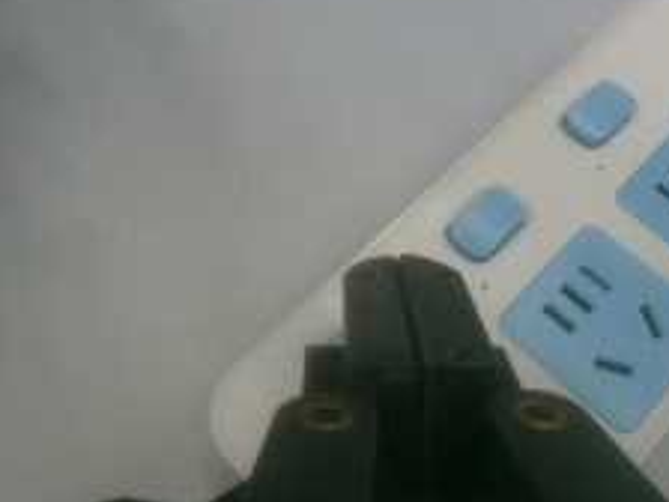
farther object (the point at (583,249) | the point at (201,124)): the point at (201,124)
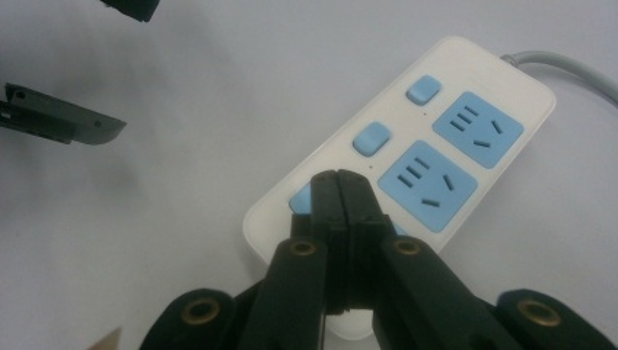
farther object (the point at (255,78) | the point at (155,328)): the point at (255,78)
